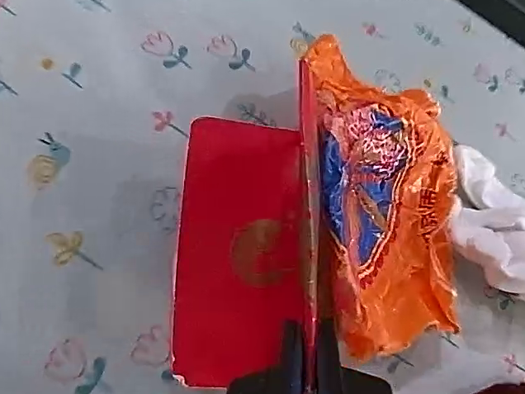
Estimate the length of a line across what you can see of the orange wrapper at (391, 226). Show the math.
Actual size ~ 9.6 cm
Opposite edges: (376, 88), (405, 347)
Size in pixels = sqrt((405 - 376)**2 + (347 - 88)**2) = 261 px
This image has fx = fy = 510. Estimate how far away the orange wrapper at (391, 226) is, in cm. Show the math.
Depth = focal length * actual size / size in pixels = 510 * 9.6 / 261 = 18.8 cm
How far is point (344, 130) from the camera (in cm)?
16.9
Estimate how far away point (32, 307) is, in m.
0.15
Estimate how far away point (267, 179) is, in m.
0.16
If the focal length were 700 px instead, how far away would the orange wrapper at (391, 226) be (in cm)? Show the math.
Depth = focal length * actual size / size in pixels = 700 * 9.6 / 261 = 25.7 cm
